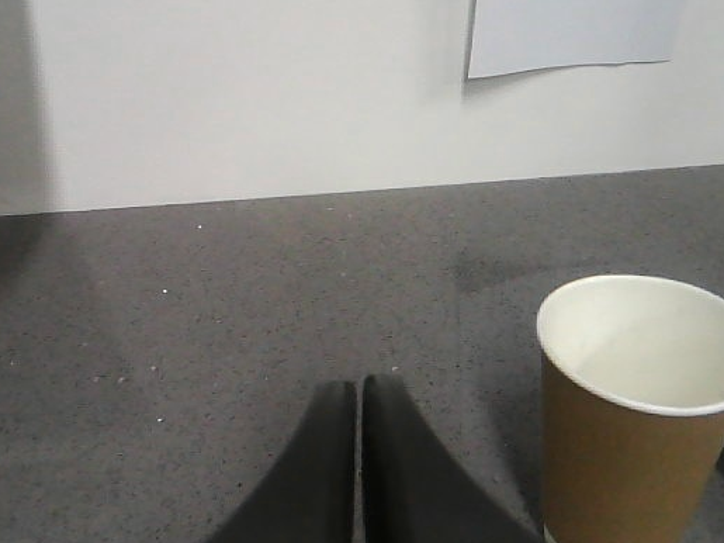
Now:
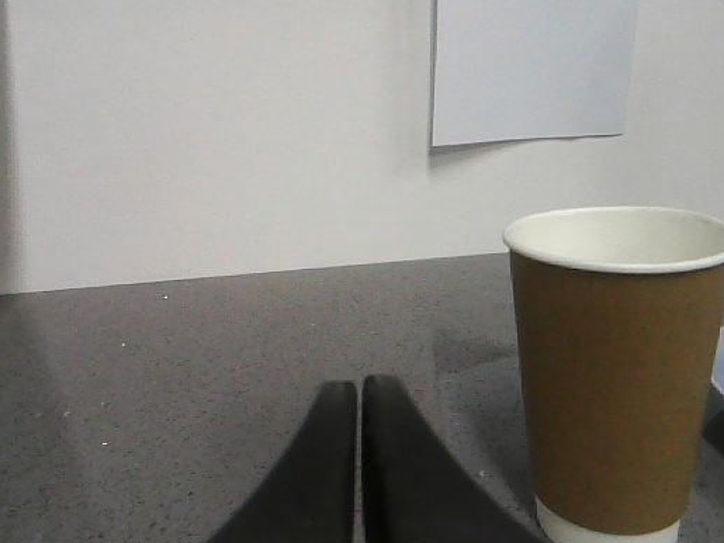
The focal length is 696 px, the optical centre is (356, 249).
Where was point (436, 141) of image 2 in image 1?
[473, 73]
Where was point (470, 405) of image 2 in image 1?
[489, 392]
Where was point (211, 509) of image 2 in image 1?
hidden
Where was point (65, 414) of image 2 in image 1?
[120, 381]
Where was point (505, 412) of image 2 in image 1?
[521, 403]
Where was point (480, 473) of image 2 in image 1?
[495, 478]
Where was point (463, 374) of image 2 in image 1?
[484, 351]
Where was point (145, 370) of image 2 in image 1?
[188, 328]
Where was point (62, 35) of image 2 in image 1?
out of view
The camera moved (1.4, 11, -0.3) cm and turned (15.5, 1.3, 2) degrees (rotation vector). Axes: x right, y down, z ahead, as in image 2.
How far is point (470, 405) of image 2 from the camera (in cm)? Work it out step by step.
In image 1: (489, 392)
Lens distortion: small
With the camera's turn undone = (489, 392) rotated by (-15.5, -1.3, -2) degrees = (494, 599)
Disparity in y = 599 - 405 = 194 px
Pixels from centre = 599 - 249 = 350 px
Depth = (focal length · move down - pixels from centre · move ahead) / disparity = (696 · 11 - 350 · (-0.3)) / 194 = (7656 - (-105)) / 194 = 7761 / 194 = 40.0 cm
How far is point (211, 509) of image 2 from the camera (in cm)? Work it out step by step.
In image 1: hidden, so can't triangulate
Depth ≈ 31.3 cm
